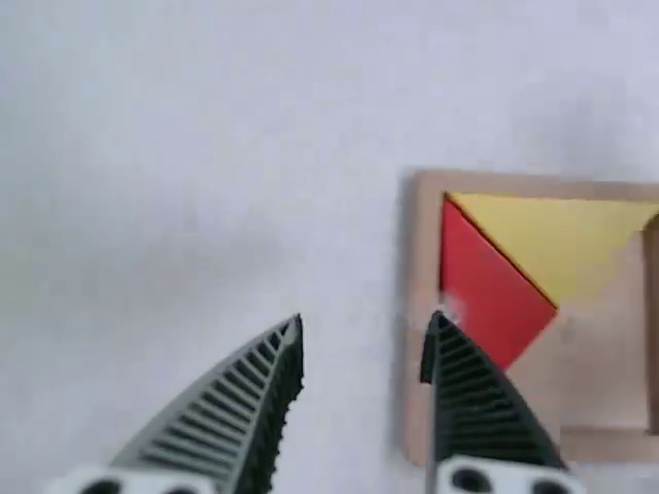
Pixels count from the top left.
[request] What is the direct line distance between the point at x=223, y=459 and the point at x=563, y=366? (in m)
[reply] 0.155 m
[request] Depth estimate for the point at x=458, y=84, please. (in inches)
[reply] 7.7 in
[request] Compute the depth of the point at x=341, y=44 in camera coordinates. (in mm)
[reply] 194 mm
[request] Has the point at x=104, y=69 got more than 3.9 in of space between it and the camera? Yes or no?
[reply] yes
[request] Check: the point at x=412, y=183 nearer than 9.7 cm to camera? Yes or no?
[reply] no
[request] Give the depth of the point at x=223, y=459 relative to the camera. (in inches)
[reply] 3.4 in
